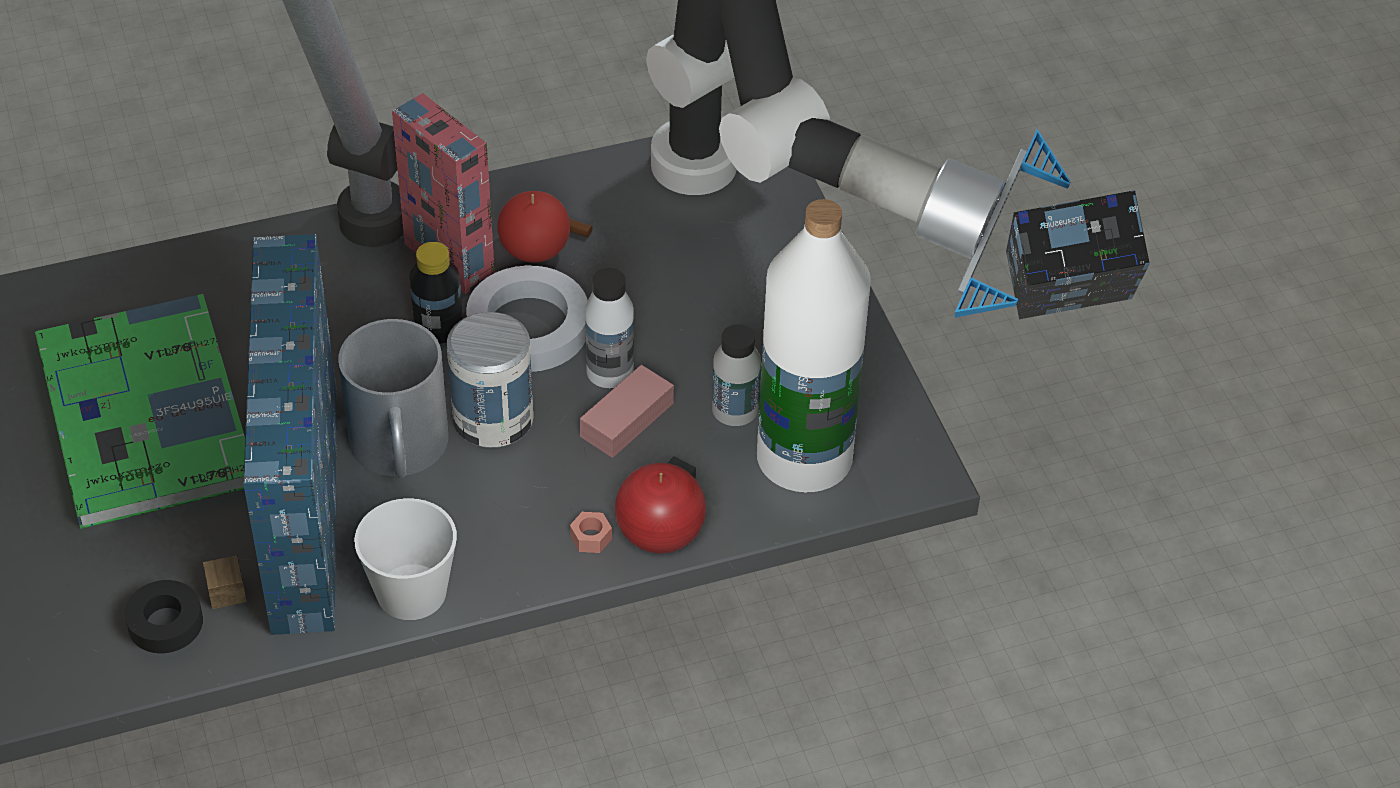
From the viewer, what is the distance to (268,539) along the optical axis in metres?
2.066

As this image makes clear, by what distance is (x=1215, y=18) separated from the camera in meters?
3.776

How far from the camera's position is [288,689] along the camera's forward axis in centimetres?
215.9

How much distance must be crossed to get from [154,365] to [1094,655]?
1.224m

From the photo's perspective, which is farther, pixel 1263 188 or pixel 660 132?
pixel 1263 188

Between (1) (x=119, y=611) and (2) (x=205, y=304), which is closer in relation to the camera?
(1) (x=119, y=611)

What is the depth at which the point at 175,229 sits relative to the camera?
3441 mm

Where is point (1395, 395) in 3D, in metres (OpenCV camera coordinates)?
(0.904, 0.002, 3.285)

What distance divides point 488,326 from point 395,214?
0.253 metres

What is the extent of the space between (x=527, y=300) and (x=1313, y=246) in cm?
144.6

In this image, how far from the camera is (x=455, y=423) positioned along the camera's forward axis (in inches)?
90.85

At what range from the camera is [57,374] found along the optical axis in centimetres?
233.2

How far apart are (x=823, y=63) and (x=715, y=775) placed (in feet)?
4.055

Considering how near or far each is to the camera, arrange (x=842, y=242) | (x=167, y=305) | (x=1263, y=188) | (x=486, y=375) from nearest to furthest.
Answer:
(x=842, y=242) < (x=486, y=375) < (x=167, y=305) < (x=1263, y=188)

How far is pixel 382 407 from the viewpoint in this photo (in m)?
2.212

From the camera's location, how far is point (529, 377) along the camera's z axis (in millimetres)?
2271

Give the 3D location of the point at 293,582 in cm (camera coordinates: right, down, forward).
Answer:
(-34.0, 15.8, 211.1)
